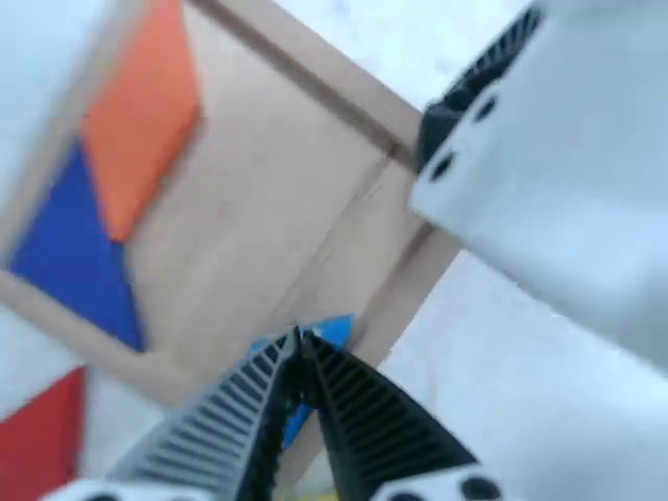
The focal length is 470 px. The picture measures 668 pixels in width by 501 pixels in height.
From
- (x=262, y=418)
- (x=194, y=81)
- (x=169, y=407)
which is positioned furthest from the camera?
(x=169, y=407)

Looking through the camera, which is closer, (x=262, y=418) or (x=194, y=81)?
(x=262, y=418)

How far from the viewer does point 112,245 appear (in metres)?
0.146

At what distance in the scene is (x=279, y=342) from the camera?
11.4cm

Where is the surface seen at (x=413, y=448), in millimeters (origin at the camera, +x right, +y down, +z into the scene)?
(14, 35, 85)

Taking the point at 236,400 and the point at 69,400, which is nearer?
the point at 236,400

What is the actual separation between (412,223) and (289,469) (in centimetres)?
9.1

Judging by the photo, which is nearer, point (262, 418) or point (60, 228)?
point (262, 418)

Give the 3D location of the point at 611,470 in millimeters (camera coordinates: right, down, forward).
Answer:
(91, 72, 154)

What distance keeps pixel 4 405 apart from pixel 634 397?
20.8cm

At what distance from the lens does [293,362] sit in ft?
0.364

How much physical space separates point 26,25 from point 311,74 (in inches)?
3.47

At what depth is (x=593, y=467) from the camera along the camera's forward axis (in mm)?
154

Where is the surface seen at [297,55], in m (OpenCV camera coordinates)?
(-0.011, -0.058, 0.139)

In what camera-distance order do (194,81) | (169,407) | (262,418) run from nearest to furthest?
(262,418)
(194,81)
(169,407)

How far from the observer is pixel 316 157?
0.474 feet

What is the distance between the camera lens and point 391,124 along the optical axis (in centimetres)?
14.1

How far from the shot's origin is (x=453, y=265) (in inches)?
5.80

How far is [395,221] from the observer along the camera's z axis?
0.479 ft

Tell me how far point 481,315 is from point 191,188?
100 millimetres

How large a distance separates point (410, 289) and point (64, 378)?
0.382 feet

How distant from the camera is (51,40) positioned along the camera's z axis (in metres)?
0.143

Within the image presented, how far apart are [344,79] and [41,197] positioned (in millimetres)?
99
